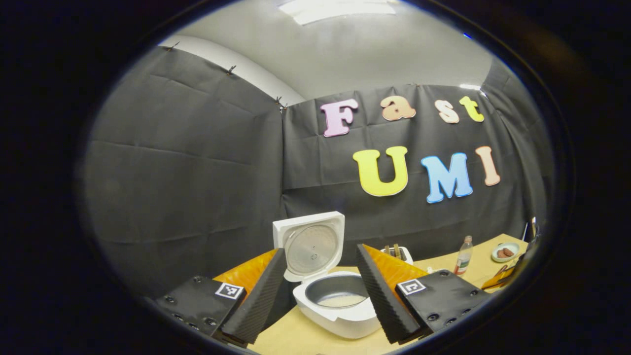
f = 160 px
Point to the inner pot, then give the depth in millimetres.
x=339, y=291, 448 millimeters
